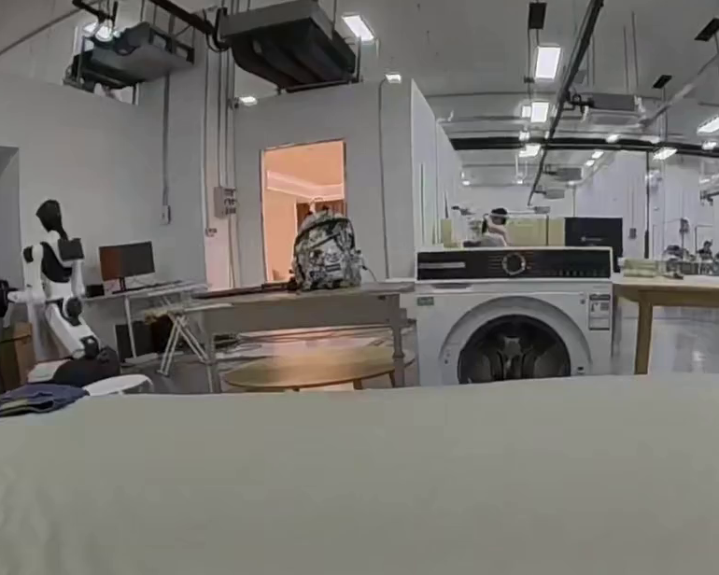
[request] Relative to the camera, is the spot at pixel (x=510, y=304) nearer than the spot at pixel (x=525, y=451)? True or false?
[reply] False.
[request] Is the spot at pixel (x=549, y=89) nearer than 500 centimetres to the camera or not? True or false?
[reply] False.
[request] Which lies at the greater depth: the spot at pixel (x=176, y=33) or the spot at pixel (x=652, y=143)?
[reply] The spot at pixel (x=652, y=143).
[request] The spot at pixel (x=599, y=470) and the spot at pixel (x=246, y=133): which is further from the camera?
[reply] The spot at pixel (x=246, y=133).
